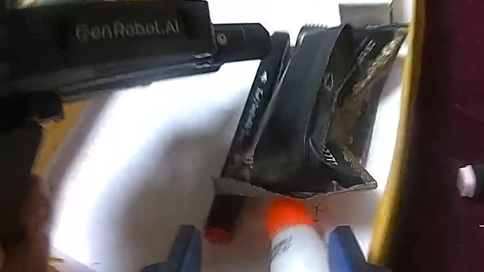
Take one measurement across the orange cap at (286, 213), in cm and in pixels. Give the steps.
Real size: about 1.9 cm
Opposite edges: (264, 221), (306, 208)
Size in the image = sqrt((306 - 264)^2 + (221 - 208)^2) = 44 px
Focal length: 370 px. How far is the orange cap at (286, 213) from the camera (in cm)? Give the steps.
Distance from the camera = focal length * real size / size in the image = 370 * 1.9 / 44 = 16.0 cm
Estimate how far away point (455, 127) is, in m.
0.181
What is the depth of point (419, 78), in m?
0.207
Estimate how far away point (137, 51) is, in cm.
9.3
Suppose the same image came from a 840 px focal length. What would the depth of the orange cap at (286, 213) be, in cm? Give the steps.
Distance from the camera = focal length * real size / size in the image = 840 * 1.9 / 44 = 36.3 cm
